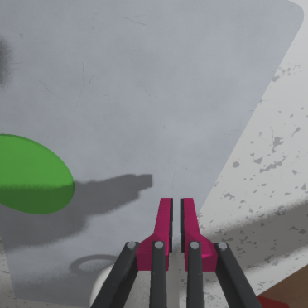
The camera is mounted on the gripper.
The three-part move needed to put the fingertips on the mug is 38 mm to the left, 130 mm down and 7 mm forward.
I need to move sideways to line up with the coaster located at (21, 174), and the move is 154 mm to the left.
The coaster lies ahead of the gripper tips, along the gripper axis, by 47 mm.
